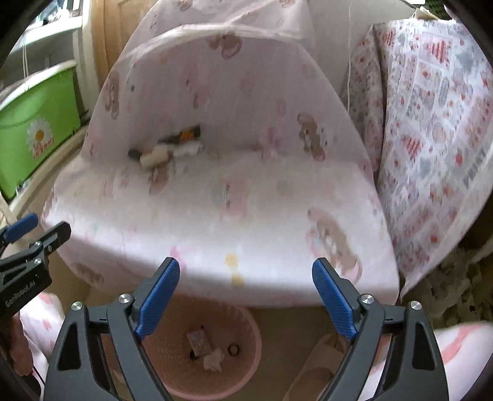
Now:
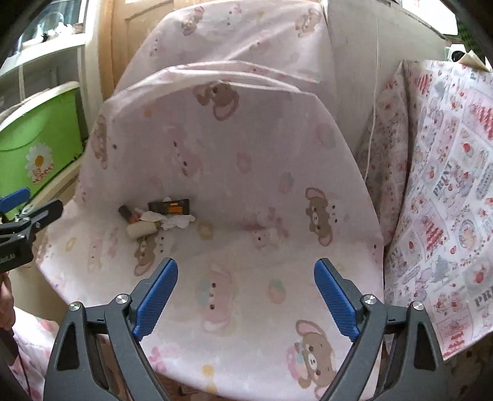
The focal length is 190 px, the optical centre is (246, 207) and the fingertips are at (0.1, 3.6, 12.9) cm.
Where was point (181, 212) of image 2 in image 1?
[192, 137]
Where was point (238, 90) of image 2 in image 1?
[241, 37]
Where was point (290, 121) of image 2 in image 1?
[281, 60]
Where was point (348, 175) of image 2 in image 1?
[332, 104]
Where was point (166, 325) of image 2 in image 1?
[183, 226]
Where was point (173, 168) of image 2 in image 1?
[184, 103]
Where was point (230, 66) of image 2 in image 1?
[230, 27]
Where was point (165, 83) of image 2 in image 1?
[180, 35]
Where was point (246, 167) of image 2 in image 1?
[248, 95]
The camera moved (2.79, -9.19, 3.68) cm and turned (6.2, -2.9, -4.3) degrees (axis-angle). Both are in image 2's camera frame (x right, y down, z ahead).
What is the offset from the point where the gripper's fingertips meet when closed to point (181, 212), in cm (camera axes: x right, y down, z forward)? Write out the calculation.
Match in image 1: (192, 137)
Lens distortion: too large to triangulate
Estimated depth ~ 25.5 cm
Right of the camera ~ -9.1 cm
Down from the camera ~ 0.6 cm
From the fingertips = (right, down, depth) - fingertips = (-9.1, 0.6, 25.5) - (0.1, 3.6, 12.9) = (-9.2, -3.0, 12.6) cm
Between the fingers? no
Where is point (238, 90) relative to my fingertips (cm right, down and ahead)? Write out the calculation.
Match in image 1: (241, 37)
Lens distortion: too large to triangulate
Estimated depth ~ 16.6 cm
Right of the camera ~ -0.8 cm
Down from the camera ~ -11.9 cm
From the fingertips = (right, down, depth) - fingertips = (-0.8, -11.9, 16.6) - (0.1, 3.6, 12.9) = (-0.9, -15.5, 3.7) cm
Between the fingers? no
